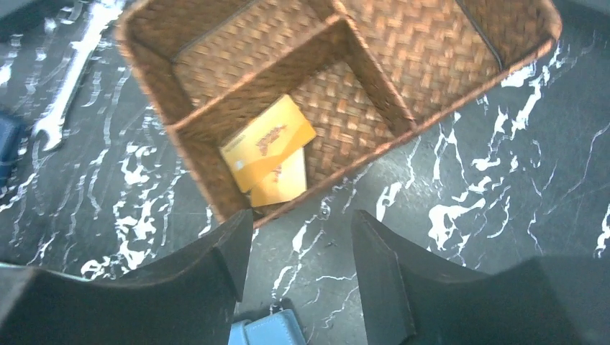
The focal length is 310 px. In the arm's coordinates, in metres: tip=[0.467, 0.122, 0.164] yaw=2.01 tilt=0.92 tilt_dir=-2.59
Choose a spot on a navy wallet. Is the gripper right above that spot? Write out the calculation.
Navy wallet: pixel (11, 125)
Where the gripper would land: (324, 201)
Error right in the image ≈ -0.321 m
Error up in the image ≈ 0.080 m
Image right, in the arm's axes = (cos(yaw), sin(yaw)) = (cos(2.01), sin(2.01)) = (-0.425, 0.905)
Image up, in the arm's axes = (-sin(yaw), cos(yaw)) = (-0.905, -0.425)
Move = error right * image right + error up * image up = -0.321 * (-0.425, 0.905) + 0.080 * (-0.905, -0.425) = (0.064, -0.325) m
Target = tip + move = (0.467, 0.122) + (0.064, -0.325) = (0.531, -0.203) m
Length of the move = sqrt(0.064^2 + (-0.325)^2) = 0.331 m
Lined up (within 0.02 m)? 0.331 >= 0.02, so no
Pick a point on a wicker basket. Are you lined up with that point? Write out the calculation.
Wicker basket: pixel (250, 53)
Where the gripper would land: (324, 201)
Error right in the image ≈ -0.069 m
Error up in the image ≈ 0.143 m
Image right, in the arm's axes = (cos(yaw), sin(yaw)) = (cos(2.01), sin(2.01)) = (-0.425, 0.905)
Image up, in the arm's axes = (-sin(yaw), cos(yaw)) = (-0.905, -0.425)
Move = error right * image right + error up * image up = -0.069 * (-0.425, 0.905) + 0.143 * (-0.905, -0.425) = (-0.100, -0.123) m
Target = tip + move = (0.467, 0.122) + (-0.100, -0.123) = (0.367, -0.001) m
Length of the move = sqrt((-0.100)^2 + (-0.123)^2) = 0.159 m
Lined up (within 0.02 m)? 0.159 >= 0.02, so no
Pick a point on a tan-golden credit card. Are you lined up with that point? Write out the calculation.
Tan-golden credit card: pixel (278, 132)
Where the gripper would land: (324, 201)
Error right in the image ≈ -0.038 m
Error up in the image ≈ 0.063 m
Image right, in the arm's axes = (cos(yaw), sin(yaw)) = (cos(2.01), sin(2.01)) = (-0.425, 0.905)
Image up, in the arm's axes = (-sin(yaw), cos(yaw)) = (-0.905, -0.425)
Move = error right * image right + error up * image up = -0.038 * (-0.425, 0.905) + 0.063 * (-0.905, -0.425) = (-0.041, -0.061) m
Target = tip + move = (0.467, 0.122) + (-0.041, -0.061) = (0.426, 0.061) m
Length of the move = sqrt((-0.041)^2 + (-0.061)^2) = 0.073 m
Lined up (within 0.02 m)? 0.073 >= 0.02, so no
